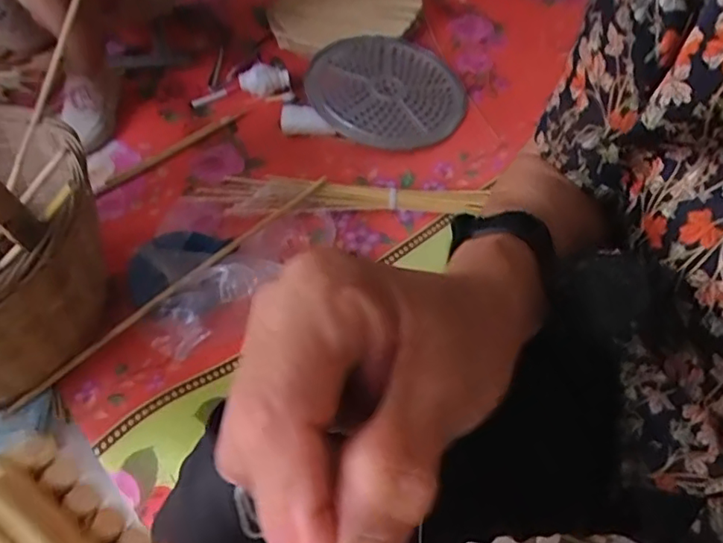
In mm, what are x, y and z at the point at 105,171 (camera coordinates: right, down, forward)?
(-550, -215, 1218)

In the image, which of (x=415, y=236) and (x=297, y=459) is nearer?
(x=297, y=459)

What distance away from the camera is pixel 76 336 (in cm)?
77.6

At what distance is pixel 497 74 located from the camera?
134.7cm

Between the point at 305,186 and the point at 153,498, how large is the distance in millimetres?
582

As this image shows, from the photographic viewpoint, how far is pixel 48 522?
146 millimetres

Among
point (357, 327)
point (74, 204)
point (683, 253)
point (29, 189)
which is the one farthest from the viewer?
point (29, 189)

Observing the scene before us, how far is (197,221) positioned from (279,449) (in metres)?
0.945

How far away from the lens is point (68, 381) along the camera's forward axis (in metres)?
0.754

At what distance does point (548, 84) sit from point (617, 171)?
1110 millimetres

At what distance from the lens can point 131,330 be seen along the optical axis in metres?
0.812

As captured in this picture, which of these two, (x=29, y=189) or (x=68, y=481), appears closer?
(x=68, y=481)

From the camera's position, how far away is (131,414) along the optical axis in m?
0.740

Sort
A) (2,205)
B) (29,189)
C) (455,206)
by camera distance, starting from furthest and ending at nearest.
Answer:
(455,206)
(29,189)
(2,205)

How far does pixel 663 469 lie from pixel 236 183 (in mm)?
867

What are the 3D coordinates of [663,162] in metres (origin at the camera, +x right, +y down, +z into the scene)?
(0.145, -0.052, 0.273)

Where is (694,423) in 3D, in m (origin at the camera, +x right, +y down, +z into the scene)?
(0.171, 0.078, 0.291)

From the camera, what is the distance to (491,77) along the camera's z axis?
1.332 metres

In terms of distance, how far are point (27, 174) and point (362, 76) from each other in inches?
27.77

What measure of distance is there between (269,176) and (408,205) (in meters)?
0.267

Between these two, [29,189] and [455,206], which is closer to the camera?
[29,189]

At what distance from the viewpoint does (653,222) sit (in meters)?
0.276

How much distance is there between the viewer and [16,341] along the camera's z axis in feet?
2.170
